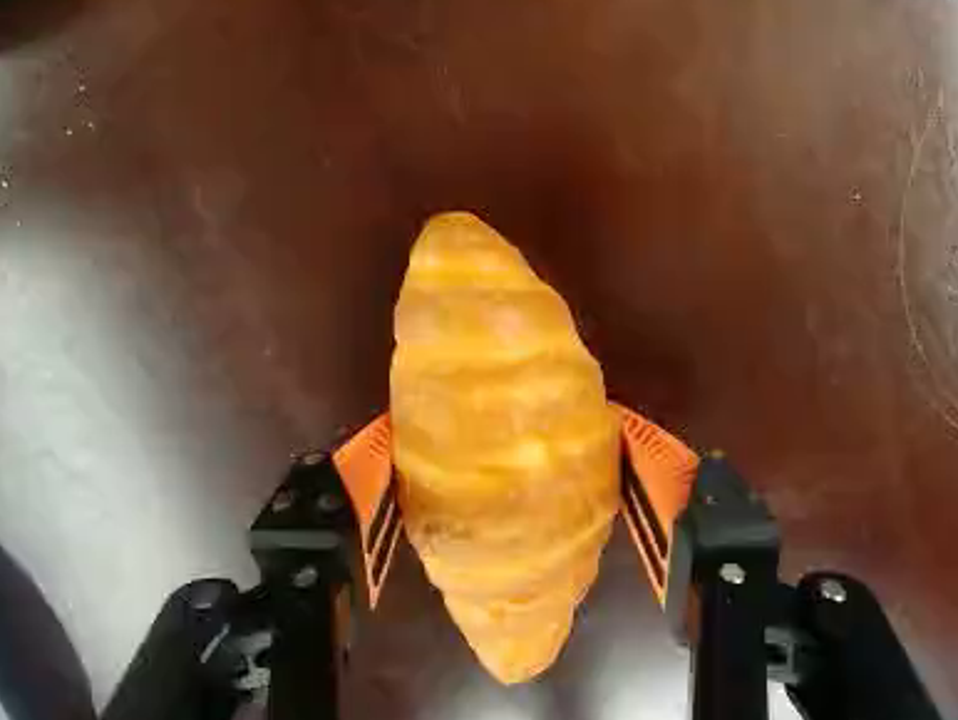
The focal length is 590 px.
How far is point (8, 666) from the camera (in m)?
0.22
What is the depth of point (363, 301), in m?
0.18
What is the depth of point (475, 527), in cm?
15.1
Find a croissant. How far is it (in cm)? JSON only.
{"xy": [507, 430], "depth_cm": 14.8}
